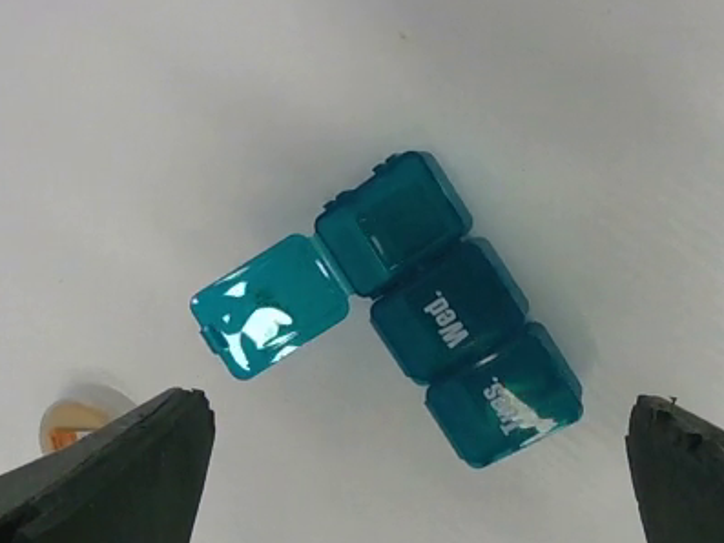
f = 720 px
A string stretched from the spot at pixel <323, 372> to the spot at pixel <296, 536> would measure 6.6 cm.
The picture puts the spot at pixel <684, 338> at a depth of 19.3 cm.
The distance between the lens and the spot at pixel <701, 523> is 10.3 cm.
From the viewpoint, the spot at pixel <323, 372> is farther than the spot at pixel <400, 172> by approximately 4.6 cm.
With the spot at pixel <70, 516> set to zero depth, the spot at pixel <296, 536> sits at 16.4 cm.
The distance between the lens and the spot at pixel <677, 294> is 19.1 cm.
